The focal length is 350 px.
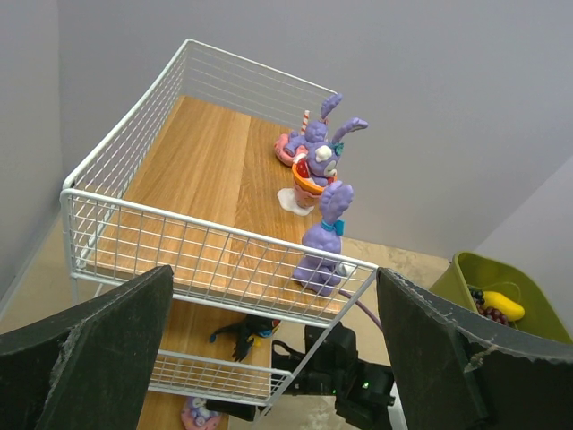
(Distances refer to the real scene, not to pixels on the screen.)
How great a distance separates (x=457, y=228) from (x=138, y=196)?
100.4 centimetres

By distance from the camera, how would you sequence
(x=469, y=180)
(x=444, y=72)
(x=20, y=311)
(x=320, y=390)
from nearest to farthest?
(x=320, y=390)
(x=20, y=311)
(x=444, y=72)
(x=469, y=180)

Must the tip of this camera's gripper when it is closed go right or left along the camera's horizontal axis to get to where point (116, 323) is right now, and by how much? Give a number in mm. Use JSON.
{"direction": "left", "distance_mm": 42}

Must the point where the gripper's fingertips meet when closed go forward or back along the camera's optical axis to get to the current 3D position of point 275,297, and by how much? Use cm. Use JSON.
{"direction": "forward", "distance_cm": 11.0}

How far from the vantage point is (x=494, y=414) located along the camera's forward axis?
0.212 feet

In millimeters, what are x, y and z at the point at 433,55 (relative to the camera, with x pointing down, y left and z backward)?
(-326, -285, -696)

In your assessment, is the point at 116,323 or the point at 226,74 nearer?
the point at 116,323

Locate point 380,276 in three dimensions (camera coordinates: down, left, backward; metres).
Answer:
(0.024, -0.035, -0.141)

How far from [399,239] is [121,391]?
1.045 metres

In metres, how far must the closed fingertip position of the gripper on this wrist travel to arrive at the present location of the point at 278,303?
0.123

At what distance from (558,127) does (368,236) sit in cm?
54.6

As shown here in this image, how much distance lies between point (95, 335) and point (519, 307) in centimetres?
108.2

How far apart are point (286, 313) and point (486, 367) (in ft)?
0.699

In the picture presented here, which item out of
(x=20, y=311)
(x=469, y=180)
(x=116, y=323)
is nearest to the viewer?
(x=116, y=323)

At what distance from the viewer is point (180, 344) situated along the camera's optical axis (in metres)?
0.380

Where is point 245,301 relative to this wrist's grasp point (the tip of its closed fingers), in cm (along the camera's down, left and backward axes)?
(3.8, 2.7, -11.3)

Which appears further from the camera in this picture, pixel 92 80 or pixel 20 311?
pixel 92 80

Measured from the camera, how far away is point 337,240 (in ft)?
0.850

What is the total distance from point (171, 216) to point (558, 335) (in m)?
0.997

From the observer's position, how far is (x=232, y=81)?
0.695 meters

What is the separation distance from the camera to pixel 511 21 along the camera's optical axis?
2.177ft

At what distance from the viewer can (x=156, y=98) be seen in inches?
12.71

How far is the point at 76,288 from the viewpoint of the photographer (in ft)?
0.784

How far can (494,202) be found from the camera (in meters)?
0.999

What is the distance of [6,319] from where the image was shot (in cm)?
56.3

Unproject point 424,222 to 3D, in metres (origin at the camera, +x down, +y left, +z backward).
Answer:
(0.014, -0.393, -1.033)

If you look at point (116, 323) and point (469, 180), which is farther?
point (469, 180)
